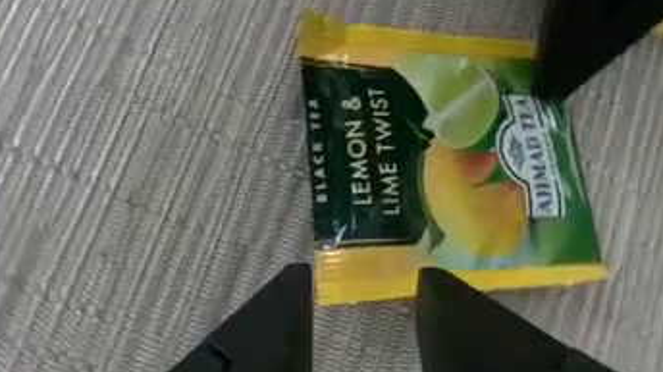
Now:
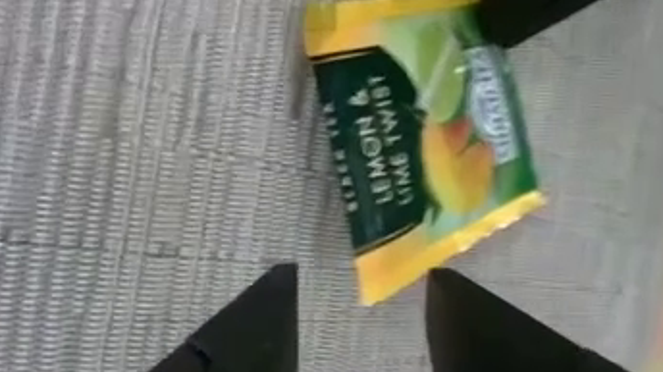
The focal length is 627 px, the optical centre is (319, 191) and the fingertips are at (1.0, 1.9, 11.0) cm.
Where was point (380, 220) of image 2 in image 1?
[356, 221]
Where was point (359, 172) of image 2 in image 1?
[339, 169]
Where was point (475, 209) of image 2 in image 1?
[497, 254]
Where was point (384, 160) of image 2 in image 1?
[369, 165]
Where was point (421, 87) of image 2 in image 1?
[432, 110]
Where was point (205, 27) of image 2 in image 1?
[210, 24]
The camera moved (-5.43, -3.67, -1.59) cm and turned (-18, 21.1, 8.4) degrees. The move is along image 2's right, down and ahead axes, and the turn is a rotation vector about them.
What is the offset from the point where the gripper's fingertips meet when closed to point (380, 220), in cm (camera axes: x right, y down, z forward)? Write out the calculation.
Same point in image 1: (356, 221)
Lens distortion: small
Without the rotation = (356, 221) rotated by (18, -21.1, -8.4) degrees = (103, 27)
Disparity in x = 103 - 380 = -277 px
Pixels from centre = 103 - 319 = -216 px
Depth = (focal length * move right - pixels from centre * move ahead) / disparity = (627 * (-5.43) - (-216) * (-1.59)) / (-277) = (-3404.61 - 343.44) / (-277) = -3748.05 / (-277) = 13.5 cm
Right of the camera = (x - centre x) * depth / focal length = (380 - 319) * 13.5 / 627 = 1.3 cm
Down from the camera = (y - centre y) * depth / focal length = (220 - 191) * 13.5 / 627 = 0.6 cm
From the fingertips = (right, down, depth) - fingertips = (1.3, 0.6, 13.5) - (1.0, 1.9, 11.0) = (0.3, -1.3, 2.5) cm
Would closing now pinch that exact spot? no
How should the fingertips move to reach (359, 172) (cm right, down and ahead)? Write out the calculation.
Same point in image 1: (339, 169)
Lens distortion: small
Without the rotation = (339, 169) rotated by (18, -21.1, -8.4) degrees = (72, -31)
Disparity in x = 72 - 359 = -287 px
Pixels from centre = 72 - 319 = -247 px
Depth = (focal length * move right - pixels from centre * move ahead) / disparity = (627 * (-5.43) - (-247) * (-1.59)) / (-287) = (-3404.61 - 392.73) / (-287) = -3797.34 / (-287) = 13.2 cm
Right of the camera = (x - centre x) * depth / focal length = (359 - 319) * 13.2 / 627 = 0.8 cm
Down from the camera = (y - centre y) * depth / focal length = (172 - 191) * 13.2 / 627 = -0.4 cm
From the fingertips = (right, down, depth) - fingertips = (0.8, -0.4, 13.2) - (1.0, 1.9, 11.0) = (-0.2, -2.3, 2.2) cm
Would closing now pinch that exact spot? no
